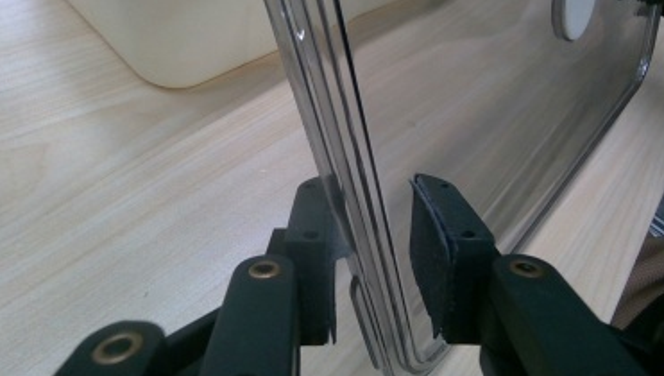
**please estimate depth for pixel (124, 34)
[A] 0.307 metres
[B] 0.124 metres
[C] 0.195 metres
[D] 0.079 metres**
C

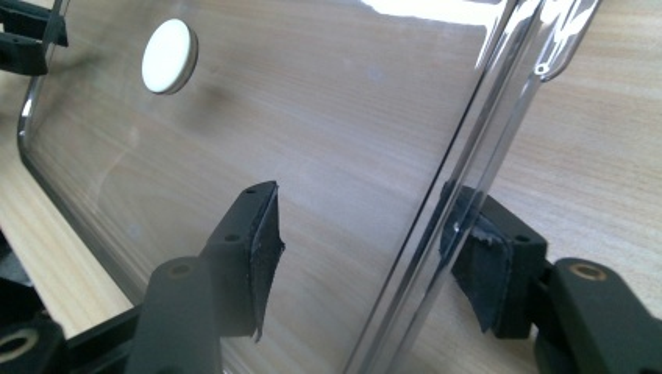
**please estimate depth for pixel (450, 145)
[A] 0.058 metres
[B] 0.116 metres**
B

